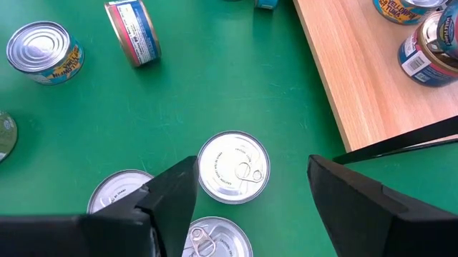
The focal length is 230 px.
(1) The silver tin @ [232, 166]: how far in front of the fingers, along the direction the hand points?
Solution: 14.4 cm
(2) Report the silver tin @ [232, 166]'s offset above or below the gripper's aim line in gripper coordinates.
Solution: 8.3 cm down
